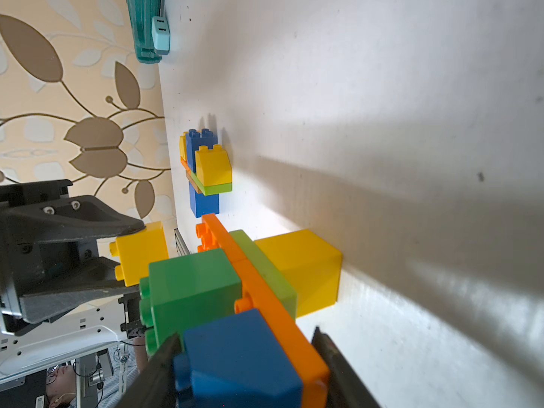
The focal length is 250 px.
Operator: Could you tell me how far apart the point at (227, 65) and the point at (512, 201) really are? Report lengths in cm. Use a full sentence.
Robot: Taking depth into account, the point at (227, 65) and the point at (512, 201) are 19.2 cm apart.
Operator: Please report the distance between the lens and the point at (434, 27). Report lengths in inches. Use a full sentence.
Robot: Along the camera's viewing axis, the point at (434, 27) is 3.2 in out.
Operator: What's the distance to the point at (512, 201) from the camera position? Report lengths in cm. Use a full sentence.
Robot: From where the picture was taken, the point at (512, 201) is about 7.5 cm away.
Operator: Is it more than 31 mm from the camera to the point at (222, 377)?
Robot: yep
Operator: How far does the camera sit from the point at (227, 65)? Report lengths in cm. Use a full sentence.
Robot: Measured from the camera, the point at (227, 65) is 20.3 cm away.
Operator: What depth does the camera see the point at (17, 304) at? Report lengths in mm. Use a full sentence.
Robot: The camera is separated from the point at (17, 304) by 160 mm.
